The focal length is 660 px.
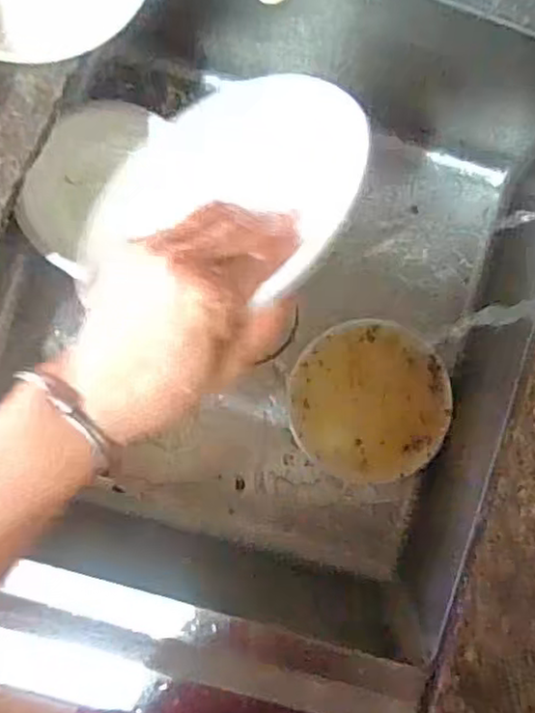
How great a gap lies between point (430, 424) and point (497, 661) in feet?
0.896

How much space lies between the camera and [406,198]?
72.5 cm

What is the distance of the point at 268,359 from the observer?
0.733 metres

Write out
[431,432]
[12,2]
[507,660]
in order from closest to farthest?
[507,660] < [12,2] < [431,432]

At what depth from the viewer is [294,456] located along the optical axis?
70.4cm

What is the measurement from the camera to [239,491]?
0.712 m

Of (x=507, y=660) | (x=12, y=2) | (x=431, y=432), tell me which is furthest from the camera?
(x=431, y=432)

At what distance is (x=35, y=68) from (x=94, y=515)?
427 mm

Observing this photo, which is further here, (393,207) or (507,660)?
(393,207)

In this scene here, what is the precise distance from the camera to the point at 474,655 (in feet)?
1.448

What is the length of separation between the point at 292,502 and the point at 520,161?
17.35 inches

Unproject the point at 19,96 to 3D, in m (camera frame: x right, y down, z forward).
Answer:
(-0.164, -0.176, 0.507)

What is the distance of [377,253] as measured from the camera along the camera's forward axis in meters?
0.723

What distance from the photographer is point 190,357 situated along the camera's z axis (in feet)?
0.950

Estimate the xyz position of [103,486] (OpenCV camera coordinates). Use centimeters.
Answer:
(-16.3, 14.1, 72.0)

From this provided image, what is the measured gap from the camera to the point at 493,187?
709 mm

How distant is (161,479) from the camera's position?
719 mm

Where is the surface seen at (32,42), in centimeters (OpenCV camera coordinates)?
(-15.5, -21.3, 50.7)

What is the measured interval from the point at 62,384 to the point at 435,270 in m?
0.511

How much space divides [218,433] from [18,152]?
13.14 inches

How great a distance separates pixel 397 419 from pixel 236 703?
0.325 m

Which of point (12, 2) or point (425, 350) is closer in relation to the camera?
point (12, 2)
